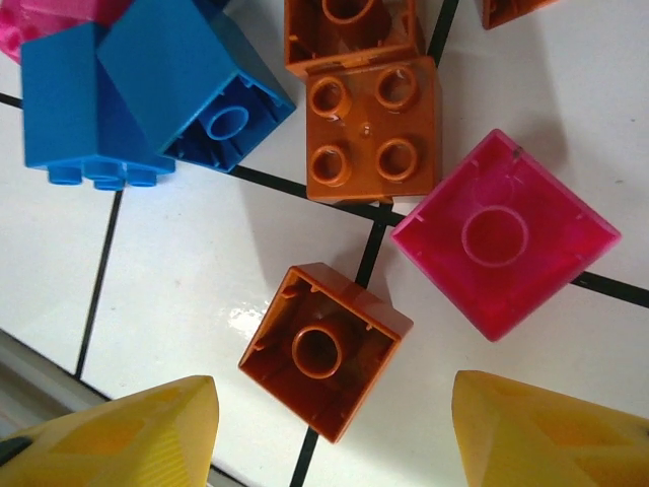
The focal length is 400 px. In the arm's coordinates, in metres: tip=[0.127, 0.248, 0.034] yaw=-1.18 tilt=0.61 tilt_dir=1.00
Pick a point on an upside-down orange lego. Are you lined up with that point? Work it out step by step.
Upside-down orange lego: pixel (327, 350)
Spot straight below the gripper: (353, 377)
Gap right in the image ≈ -0.007 m
Gap up in the image ≈ 0.007 m
Image right, in the arm's axes = (cos(yaw), sin(yaw)) = (cos(-1.18), sin(-1.18)) = (0.381, -0.925)
Image up, in the arm's axes = (-sin(yaw), cos(yaw)) = (0.925, 0.381)
Move = gap right × image right + gap up × image up = -0.007 × (0.381, -0.925) + 0.007 × (0.925, 0.381) = (0.004, 0.009) m
Target = tip + move = (0.127, 0.248) + (0.004, 0.009) = (0.131, 0.257) m
Length of the move = √(0.004² + 0.009²) = 0.010 m
Lined up (within 0.02 m)? 0.010 < 0.02, so yes
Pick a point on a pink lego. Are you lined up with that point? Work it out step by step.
Pink lego: pixel (504, 247)
Spot straight below the gripper: (353, 377)
Gap right in the image ≈ 0.038 m
Gap up in the image ≈ 0.034 m
Image right, in the arm's axes = (cos(yaw), sin(yaw)) = (cos(-1.18), sin(-1.18)) = (0.381, -0.925)
Image up, in the arm's axes = (-sin(yaw), cos(yaw)) = (0.925, 0.381)
Move = gap right × image right + gap up × image up = 0.038 × (0.381, -0.925) + 0.034 × (0.925, 0.381) = (0.046, -0.022) m
Target = tip + move = (0.127, 0.248) + (0.046, -0.022) = (0.173, 0.226) m
Length of the move = √(0.046² + (-0.022)²) = 0.051 m
Lined up (within 0.02 m)? 0.051 ≥ 0.02, so no
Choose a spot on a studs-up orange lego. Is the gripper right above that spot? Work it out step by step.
Studs-up orange lego: pixel (370, 126)
Spot straight below the gripper: (353, 377)
Gap right in the image ≈ 0.010 m
Gap up in the image ≈ 0.063 m
Image right, in the arm's axes = (cos(yaw), sin(yaw)) = (cos(-1.18), sin(-1.18)) = (0.381, -0.925)
Image up, in the arm's axes = (-sin(yaw), cos(yaw)) = (0.925, 0.381)
Move = gap right × image right + gap up × image up = 0.010 × (0.381, -0.925) + 0.063 × (0.925, 0.381) = (0.062, 0.015) m
Target = tip + move = (0.127, 0.248) + (0.062, 0.015) = (0.189, 0.263) m
Length of the move = √(0.062² + 0.015²) = 0.064 m
Lined up (within 0.02 m)? 0.064 ≥ 0.02, so no
